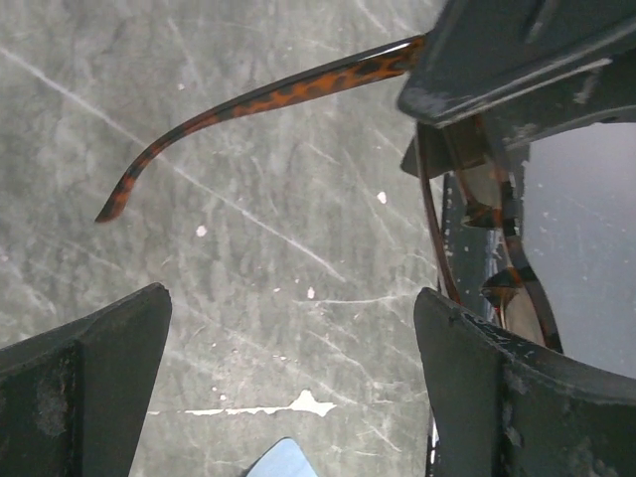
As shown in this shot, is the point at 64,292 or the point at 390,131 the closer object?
the point at 64,292

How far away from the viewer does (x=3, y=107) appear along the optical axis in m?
0.232

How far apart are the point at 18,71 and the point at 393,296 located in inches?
11.98

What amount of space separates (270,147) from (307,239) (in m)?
0.074

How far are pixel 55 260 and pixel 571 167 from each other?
55.5cm

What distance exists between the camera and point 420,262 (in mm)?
389

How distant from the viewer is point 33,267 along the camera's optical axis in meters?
0.233

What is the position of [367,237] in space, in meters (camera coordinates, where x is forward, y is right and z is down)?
(0.358, 0.041, -0.001)

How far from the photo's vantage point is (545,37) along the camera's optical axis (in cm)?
11.3

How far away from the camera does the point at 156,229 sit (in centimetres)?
27.0

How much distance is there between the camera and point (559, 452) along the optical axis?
0.209 ft

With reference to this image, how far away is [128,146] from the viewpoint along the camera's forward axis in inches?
10.42

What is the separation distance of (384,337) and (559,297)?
26.1 centimetres

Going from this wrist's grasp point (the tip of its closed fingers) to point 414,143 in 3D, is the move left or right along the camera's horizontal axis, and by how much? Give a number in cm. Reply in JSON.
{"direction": "right", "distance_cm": 4.6}

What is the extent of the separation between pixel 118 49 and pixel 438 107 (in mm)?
232

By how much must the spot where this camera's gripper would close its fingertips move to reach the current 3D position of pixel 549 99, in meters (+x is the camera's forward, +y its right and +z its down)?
(0.009, 0.094, -0.069)

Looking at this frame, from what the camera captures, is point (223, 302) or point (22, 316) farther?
point (223, 302)

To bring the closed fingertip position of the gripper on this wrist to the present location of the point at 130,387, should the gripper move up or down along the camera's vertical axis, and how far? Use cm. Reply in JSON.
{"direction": "down", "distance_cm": 2.2}

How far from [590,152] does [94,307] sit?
1.951 ft

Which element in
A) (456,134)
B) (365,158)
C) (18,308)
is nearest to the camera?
(456,134)

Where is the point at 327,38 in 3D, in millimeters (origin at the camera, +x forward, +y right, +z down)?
(352, 8, -164)

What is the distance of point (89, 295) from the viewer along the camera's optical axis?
0.812 feet

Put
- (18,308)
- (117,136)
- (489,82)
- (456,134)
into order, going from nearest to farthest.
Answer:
(489,82) < (456,134) < (18,308) < (117,136)

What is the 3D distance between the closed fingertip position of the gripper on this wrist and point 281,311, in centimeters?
16.7

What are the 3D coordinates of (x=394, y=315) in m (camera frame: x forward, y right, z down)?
(0.368, 0.065, 0.066)

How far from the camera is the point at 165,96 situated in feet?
0.917

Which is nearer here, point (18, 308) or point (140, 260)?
point (18, 308)
